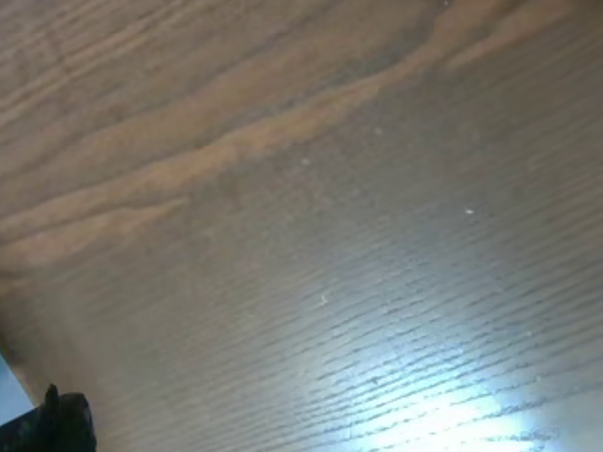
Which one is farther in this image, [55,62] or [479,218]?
[55,62]

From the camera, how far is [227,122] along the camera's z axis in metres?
0.282

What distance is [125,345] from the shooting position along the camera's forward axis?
31.8 cm

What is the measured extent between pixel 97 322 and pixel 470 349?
19.7 cm

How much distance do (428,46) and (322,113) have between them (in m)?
0.057

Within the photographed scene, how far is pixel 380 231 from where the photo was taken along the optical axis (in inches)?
10.60

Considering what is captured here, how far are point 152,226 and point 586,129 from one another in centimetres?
21.4

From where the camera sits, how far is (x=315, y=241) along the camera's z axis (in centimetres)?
27.9

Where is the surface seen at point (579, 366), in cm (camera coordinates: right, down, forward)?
(13.1, 6.6, 25.3)

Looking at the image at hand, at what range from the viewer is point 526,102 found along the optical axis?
242mm

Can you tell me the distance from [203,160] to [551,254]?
6.77 inches

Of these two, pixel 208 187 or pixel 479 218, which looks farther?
pixel 208 187

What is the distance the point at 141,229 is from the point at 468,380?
181mm

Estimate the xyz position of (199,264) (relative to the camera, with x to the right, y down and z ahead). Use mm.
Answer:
(-50, 20, 298)

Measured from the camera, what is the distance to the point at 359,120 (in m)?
0.264

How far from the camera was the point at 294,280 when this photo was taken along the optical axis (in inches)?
11.23

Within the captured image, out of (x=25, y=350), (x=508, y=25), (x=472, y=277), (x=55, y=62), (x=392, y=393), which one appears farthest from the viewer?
(x=25, y=350)

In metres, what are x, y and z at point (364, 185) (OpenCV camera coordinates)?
(0.031, -0.019, 0.268)

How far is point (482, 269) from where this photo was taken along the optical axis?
0.259 meters

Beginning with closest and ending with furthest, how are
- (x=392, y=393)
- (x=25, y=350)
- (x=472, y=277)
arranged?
1. (x=472, y=277)
2. (x=392, y=393)
3. (x=25, y=350)

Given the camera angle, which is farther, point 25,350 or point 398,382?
point 25,350

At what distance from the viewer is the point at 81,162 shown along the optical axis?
0.307 meters

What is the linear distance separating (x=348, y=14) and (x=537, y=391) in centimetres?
19.7
